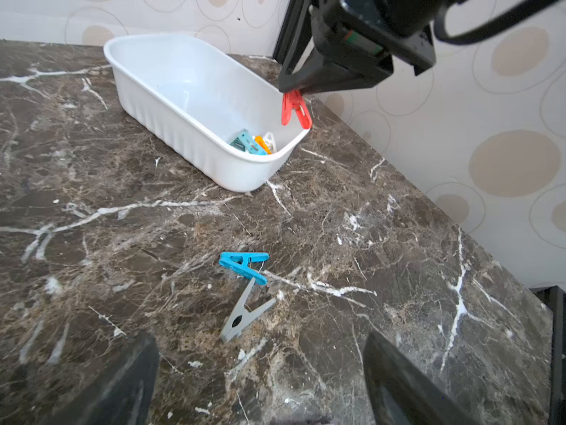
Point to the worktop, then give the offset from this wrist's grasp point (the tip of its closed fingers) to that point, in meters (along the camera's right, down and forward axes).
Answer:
(69, 221), offset (-0.177, -0.043, 0.094)

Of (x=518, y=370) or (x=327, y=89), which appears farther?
(x=518, y=370)

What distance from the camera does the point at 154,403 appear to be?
14.9 cm

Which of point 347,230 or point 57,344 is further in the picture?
point 347,230

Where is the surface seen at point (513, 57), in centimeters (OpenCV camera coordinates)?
(35.1, -22.3, 40.3)

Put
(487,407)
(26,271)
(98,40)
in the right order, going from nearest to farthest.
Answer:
(26,271) < (487,407) < (98,40)

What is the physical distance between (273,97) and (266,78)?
0.217 meters

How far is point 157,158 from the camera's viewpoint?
268 millimetres

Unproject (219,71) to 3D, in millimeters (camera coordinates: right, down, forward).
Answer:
(-99, -205, 359)

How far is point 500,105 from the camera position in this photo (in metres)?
0.428

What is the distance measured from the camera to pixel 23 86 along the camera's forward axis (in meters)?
0.251

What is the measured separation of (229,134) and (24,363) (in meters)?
0.301

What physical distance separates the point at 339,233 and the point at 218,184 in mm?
162

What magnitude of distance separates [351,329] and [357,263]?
0.255 ft

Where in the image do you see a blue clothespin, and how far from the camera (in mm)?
(243,266), 223 mm

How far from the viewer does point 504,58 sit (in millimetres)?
409

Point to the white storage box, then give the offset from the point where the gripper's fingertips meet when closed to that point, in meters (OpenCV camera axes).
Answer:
(161, 110), offset (-0.121, -0.153, 0.148)

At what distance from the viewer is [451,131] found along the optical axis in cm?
47.9

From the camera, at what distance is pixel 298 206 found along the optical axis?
12.44 inches

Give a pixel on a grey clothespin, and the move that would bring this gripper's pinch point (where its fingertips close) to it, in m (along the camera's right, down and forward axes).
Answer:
(241, 316), offset (-0.025, 0.031, 0.100)

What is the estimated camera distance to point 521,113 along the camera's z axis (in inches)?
16.34
